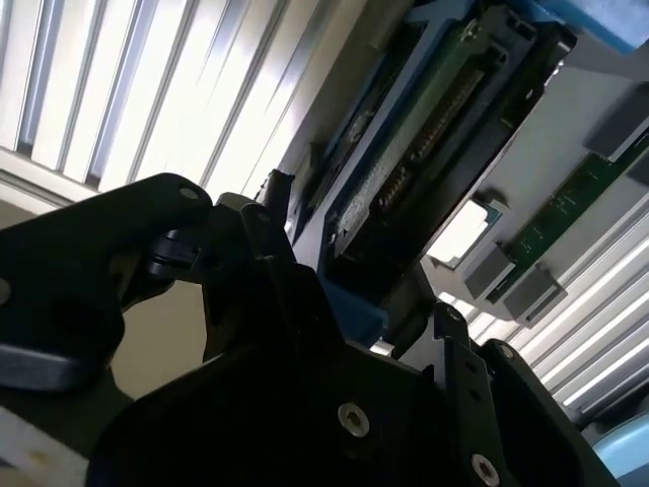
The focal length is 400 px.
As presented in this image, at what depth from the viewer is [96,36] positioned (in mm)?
215

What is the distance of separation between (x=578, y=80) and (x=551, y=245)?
93 millimetres

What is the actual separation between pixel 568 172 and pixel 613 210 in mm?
47

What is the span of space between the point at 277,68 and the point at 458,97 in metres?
0.164

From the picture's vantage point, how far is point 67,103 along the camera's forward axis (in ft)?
0.770

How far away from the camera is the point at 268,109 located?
23.2cm

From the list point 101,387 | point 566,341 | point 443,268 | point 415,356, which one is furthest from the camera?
point 566,341

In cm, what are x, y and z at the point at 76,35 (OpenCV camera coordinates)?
(-13.3, -11.2, 21.5)

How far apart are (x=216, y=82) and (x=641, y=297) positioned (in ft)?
1.094

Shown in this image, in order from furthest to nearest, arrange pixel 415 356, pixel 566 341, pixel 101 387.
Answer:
pixel 566 341
pixel 415 356
pixel 101 387

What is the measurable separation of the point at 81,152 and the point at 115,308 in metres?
0.226

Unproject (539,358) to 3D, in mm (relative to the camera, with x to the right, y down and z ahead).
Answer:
(181, 97, 332)

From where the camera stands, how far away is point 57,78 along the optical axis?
0.745 feet

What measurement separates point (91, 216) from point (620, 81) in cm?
25.3

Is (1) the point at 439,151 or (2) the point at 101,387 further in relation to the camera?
(1) the point at 439,151

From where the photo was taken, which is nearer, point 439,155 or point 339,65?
point 439,155

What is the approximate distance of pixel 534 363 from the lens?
33.4cm

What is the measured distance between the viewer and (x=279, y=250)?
0.108m

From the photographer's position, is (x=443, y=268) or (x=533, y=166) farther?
(x=443, y=268)

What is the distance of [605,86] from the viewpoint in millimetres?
211

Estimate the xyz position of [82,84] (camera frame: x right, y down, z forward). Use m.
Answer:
(-0.138, -0.090, 0.229)

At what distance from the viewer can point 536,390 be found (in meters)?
0.100

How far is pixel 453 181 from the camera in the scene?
0.087 metres
